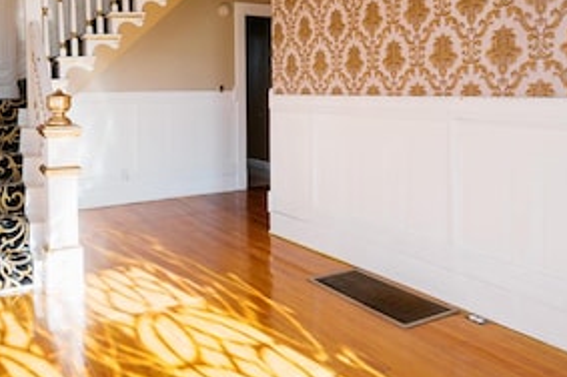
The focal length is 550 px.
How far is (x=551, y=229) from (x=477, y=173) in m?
0.42

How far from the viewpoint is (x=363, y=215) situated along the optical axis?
142 inches

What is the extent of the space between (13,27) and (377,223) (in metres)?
4.04

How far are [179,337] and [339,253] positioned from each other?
1440 millimetres

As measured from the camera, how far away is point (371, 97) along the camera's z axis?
3.41m

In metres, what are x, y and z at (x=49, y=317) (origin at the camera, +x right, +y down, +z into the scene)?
(-1.21, 0.65, 2.80)

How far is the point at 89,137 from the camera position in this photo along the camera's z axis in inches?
207

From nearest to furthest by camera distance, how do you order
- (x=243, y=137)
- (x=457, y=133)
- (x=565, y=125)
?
(x=565, y=125), (x=457, y=133), (x=243, y=137)

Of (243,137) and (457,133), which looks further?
(243,137)

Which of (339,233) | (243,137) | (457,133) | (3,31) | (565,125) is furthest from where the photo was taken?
(243,137)

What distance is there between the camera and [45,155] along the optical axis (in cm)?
314

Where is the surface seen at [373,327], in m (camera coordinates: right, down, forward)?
(0.41, 0.64, 2.81)

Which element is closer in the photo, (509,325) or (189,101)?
(509,325)

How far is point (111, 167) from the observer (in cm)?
544

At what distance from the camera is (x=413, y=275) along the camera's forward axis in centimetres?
330

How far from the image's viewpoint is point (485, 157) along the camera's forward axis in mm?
2825

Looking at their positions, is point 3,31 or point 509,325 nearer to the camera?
point 509,325

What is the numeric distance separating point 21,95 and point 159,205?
69.5 inches

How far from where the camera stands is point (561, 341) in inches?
104

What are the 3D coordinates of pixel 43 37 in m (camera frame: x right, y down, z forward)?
(-1.86, -1.17, 3.94)

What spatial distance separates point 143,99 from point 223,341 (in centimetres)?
353

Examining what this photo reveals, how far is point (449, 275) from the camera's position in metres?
3.10

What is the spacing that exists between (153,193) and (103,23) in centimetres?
192
